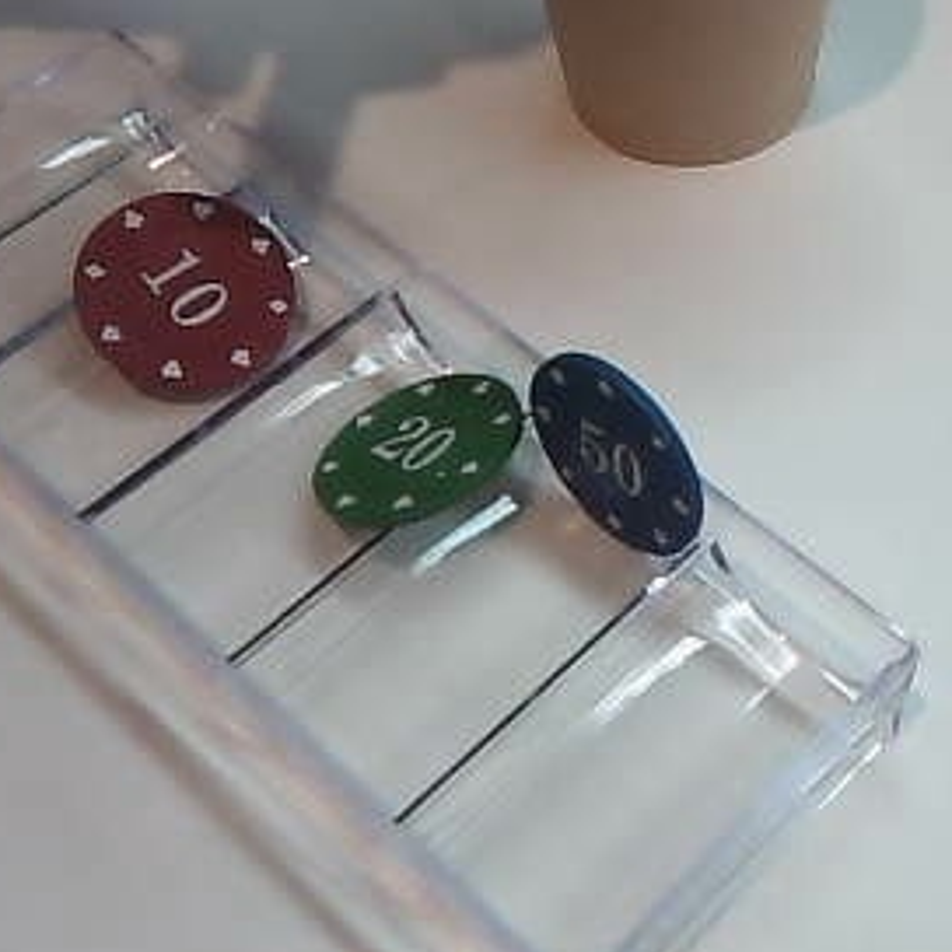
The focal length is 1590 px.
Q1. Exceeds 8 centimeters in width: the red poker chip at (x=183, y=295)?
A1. nope

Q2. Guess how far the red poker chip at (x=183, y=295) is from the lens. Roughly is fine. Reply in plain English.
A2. The red poker chip at (x=183, y=295) sits about 29 centimeters away.

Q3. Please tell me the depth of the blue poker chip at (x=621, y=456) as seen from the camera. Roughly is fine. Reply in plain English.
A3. The depth is 26 centimeters.

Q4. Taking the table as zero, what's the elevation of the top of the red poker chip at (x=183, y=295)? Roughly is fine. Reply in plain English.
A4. It reaches 2 centimeters.

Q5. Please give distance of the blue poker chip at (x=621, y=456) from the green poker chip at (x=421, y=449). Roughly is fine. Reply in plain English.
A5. I get 4 centimeters.

